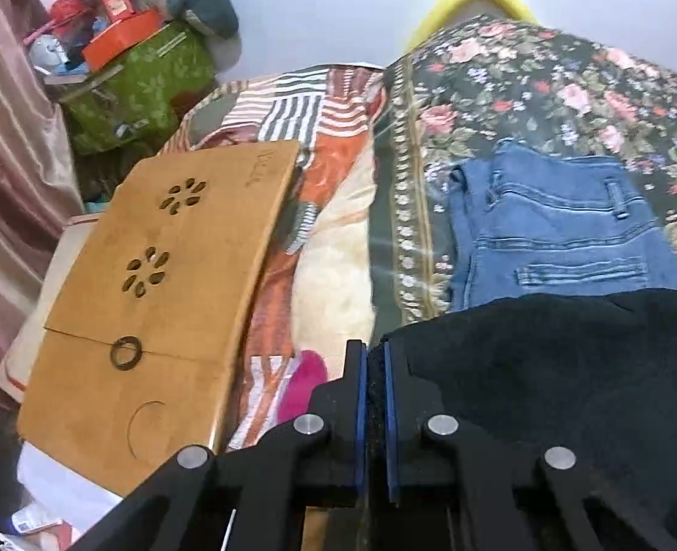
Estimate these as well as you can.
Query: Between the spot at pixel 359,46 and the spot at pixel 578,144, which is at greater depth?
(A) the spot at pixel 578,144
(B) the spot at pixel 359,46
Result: B
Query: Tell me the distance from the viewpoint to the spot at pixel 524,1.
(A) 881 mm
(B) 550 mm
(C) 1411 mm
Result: A
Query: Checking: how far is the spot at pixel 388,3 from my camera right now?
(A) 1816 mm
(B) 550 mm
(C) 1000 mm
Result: C
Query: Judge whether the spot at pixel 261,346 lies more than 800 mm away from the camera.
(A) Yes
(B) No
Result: B
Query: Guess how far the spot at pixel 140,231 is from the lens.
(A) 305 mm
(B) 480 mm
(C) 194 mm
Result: B
